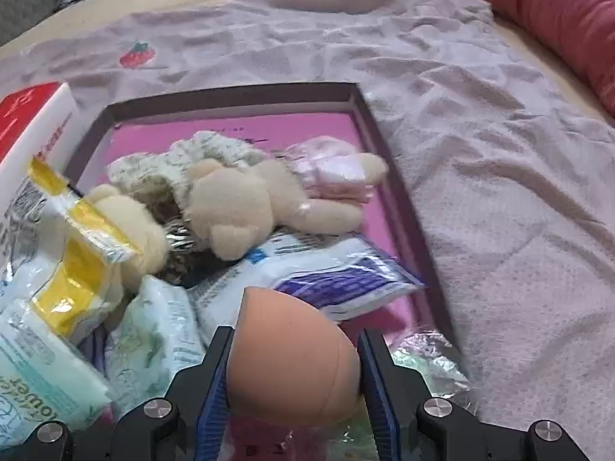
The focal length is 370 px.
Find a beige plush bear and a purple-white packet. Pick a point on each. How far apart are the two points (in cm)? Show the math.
Beige plush bear: at (242, 208), depth ≈ 16.6 cm
Purple-white packet: at (332, 277), depth ≈ 16.4 cm
Offset across the image ≈ 5.1 cm
Depth offset = 16.6 − 16.4 = 0.2 cm
Distance = √(offset across the image² + depth offset²) = √(5.1² + 0.2²) = 5.1 cm
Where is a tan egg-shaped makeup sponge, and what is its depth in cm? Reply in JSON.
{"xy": [293, 359], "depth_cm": 9.6}
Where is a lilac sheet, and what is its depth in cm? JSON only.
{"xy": [520, 165], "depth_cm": 24.6}
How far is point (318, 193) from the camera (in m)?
0.181
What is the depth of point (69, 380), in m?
0.105
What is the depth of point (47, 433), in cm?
6.1
